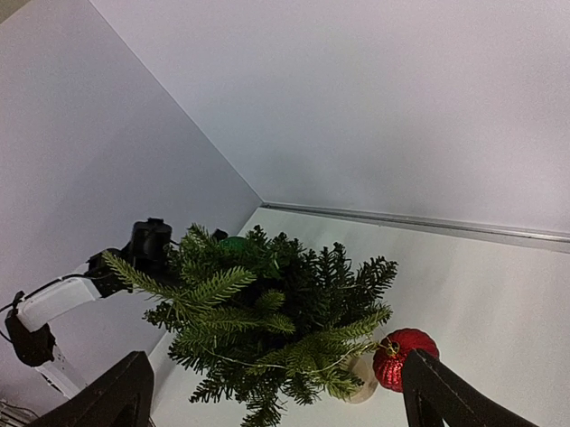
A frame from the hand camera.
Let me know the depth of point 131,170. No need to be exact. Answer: 30 inches
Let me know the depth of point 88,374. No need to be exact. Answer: 28 inches
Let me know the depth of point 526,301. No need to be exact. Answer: 15 inches
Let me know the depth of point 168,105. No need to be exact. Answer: 32 inches
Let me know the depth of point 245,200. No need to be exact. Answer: 40 inches
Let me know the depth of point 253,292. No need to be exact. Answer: 10 inches
